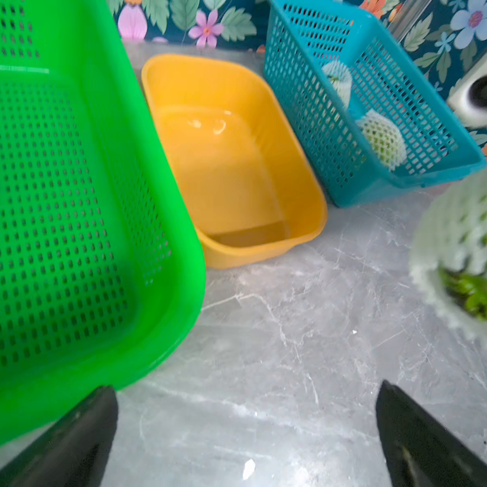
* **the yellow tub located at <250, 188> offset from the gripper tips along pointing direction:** 286 millimeters
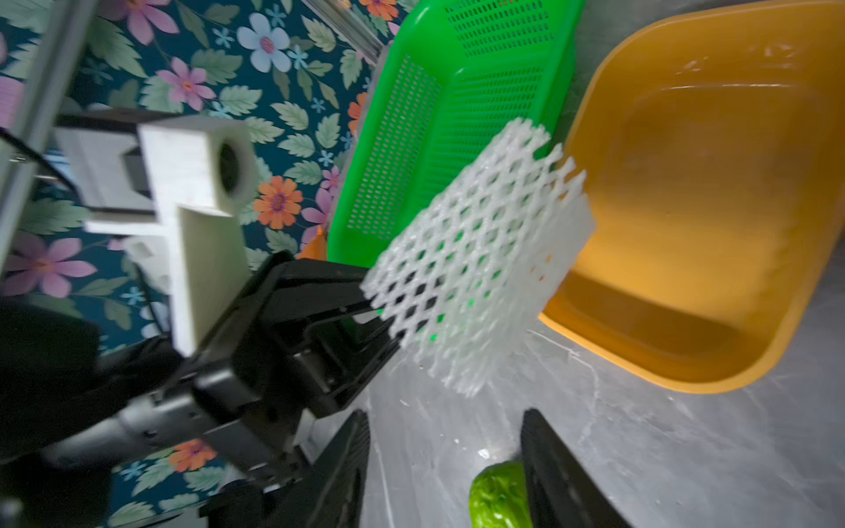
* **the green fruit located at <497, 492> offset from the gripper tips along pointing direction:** 74 millimeters
